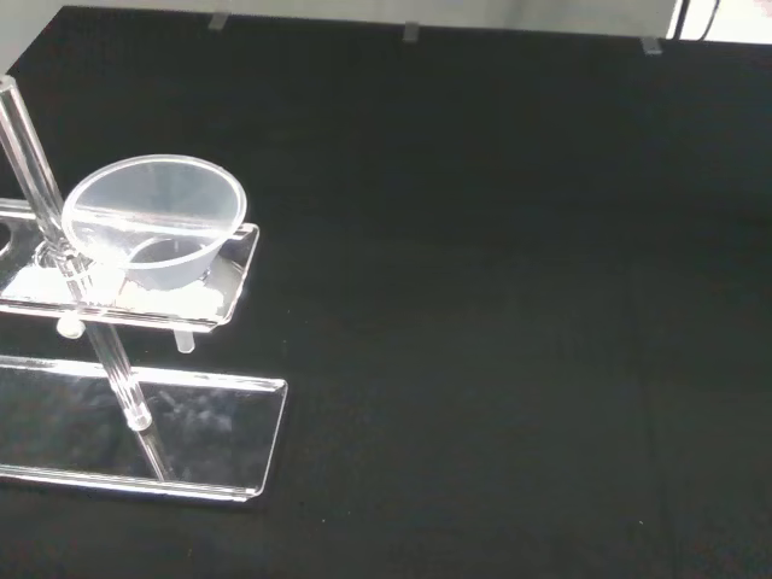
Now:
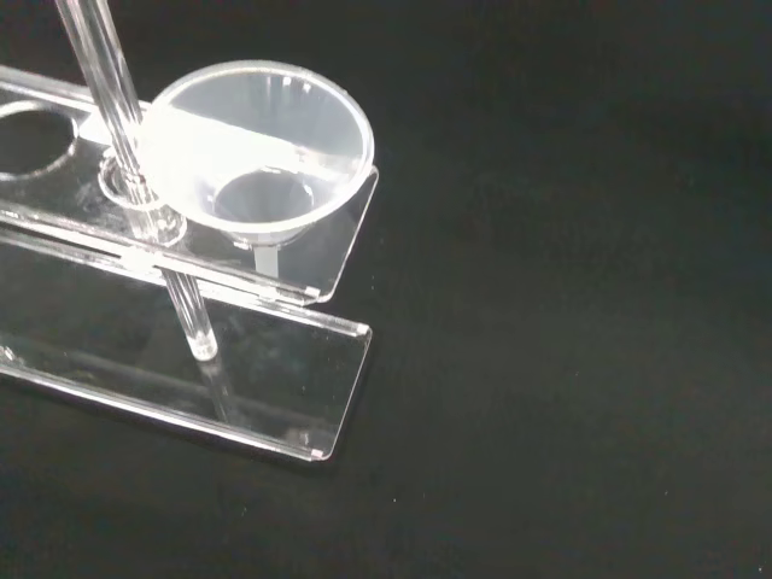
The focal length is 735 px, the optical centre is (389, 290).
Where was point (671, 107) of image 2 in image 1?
[517, 177]
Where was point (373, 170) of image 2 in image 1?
[253, 227]
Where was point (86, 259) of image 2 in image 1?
[28, 365]
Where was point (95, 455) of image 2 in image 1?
[50, 526]
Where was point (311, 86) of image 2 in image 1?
[193, 167]
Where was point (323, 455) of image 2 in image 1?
[256, 491]
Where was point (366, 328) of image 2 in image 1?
[282, 382]
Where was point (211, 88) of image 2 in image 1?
[116, 180]
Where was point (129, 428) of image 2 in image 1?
[78, 499]
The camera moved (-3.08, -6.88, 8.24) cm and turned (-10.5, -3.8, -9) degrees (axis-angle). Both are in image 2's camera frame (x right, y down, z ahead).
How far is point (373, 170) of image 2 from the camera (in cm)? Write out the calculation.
Same point in image 1: (253, 227)
Lens distortion: small
Without the rotation = (253, 227) rotated by (10.5, 3.8, 9) degrees = (321, 72)
Disparity in y = 72 - 170 = -98 px
Pixels from centre = 72 - 290 = -218 px
Depth = (focal length · move down - pixels from centre · move ahead) / disparity = (735 · (-6.88) - (-218) · 8.24) / (-98) = (-5056.8 - (-1796.32)) / (-98) = -3260.48 / (-98) = 33.3 cm
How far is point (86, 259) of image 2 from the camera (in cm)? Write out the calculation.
Same point in image 1: (28, 365)
Lens distortion: small
Without the rotation = (28, 365) rotated by (10.5, 3.8, 9) degrees = (88, 178)
Disparity in y = 178 - 259 = -81 px
Pixels from centre = 178 - 290 = -112 px
Depth = (focal length · move down - pixels from centre · move ahead) / disparity = (735 · (-6.88) - (-112) · 8.24) / (-81) = (-5056.8 - (-922.88)) / (-81) = -4133.92 / (-81) = 51.0 cm
